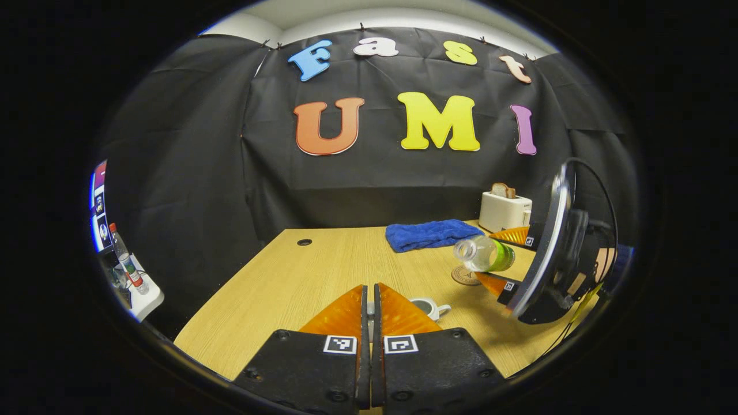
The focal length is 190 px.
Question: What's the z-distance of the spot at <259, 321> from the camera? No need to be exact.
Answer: 23 cm

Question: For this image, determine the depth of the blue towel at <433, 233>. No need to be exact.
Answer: 56 cm

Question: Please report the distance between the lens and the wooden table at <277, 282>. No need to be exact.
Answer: 36 cm

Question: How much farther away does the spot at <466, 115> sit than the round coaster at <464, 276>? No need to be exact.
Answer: 22 cm

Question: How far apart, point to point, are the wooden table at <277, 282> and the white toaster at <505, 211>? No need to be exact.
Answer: 69 cm

